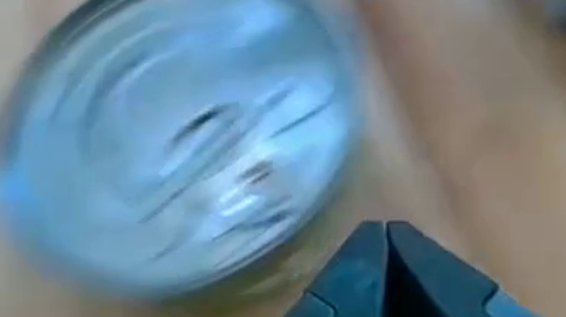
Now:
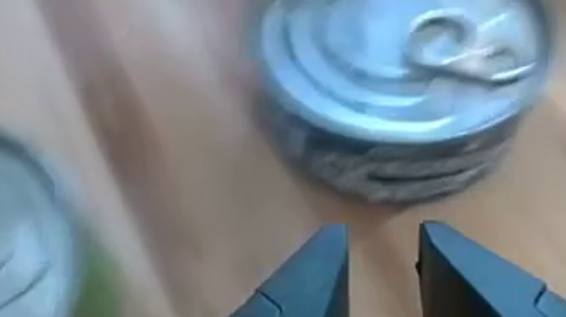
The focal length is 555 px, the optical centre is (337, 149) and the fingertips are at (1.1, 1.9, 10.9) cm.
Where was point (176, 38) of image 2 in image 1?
out of view
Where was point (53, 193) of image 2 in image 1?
[326, 32]
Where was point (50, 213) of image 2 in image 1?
[325, 50]
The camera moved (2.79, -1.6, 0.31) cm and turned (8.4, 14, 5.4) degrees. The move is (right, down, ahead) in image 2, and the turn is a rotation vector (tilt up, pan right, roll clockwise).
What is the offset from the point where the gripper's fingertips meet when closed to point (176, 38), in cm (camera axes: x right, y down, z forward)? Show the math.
Match in image 1: out of view, so can't triangulate
Depth by eye: about 19.2 cm
Right of the camera = (x - centre x) * depth / focal length = (176 - 337) * 19.2 / 555 = -5.6 cm
Down from the camera = (y - centre y) * depth / focal length = (38 - 149) * 19.2 / 555 = -3.8 cm
Offset = (right, down, depth) - fingertips = (-5.6, -3.8, 19.2) - (1.1, 1.9, 10.9) = (-6.7, -5.7, 8.3) cm
Is that point where the fingertips would close? no
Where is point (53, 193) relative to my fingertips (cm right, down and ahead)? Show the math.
Match in image 1: (326, 32)
Lens distortion: small
Without the rotation = (326, 32) rotated by (-8.4, -14, -5.4) degrees = (181, 121)
Disparity in x = 181 - 53 = 128 px
Pixels from centre = 181 - 337 = -156 px
Depth = (focal length * move right - pixels from centre * move ahead) / disparity = (555 * 2.79 - (-156) * 0.31) / 128 = (1548.45 - (-48.36)) / 128 = 1596.81 / 128 = 12.5 cm
Right of the camera = (x - centre x) * depth / focal length = (53 - 337) * 12.5 / 555 = -6.4 cm
Down from the camera = (y - centre y) * depth / focal length = (193 - 149) * 12.5 / 555 = 1.0 cm
Offset = (right, down, depth) - fingertips = (-6.4, 1.0, 12.5) - (1.1, 1.9, 10.9) = (-7.5, -0.9, 1.6) cm
Is that point where the fingertips would close? no
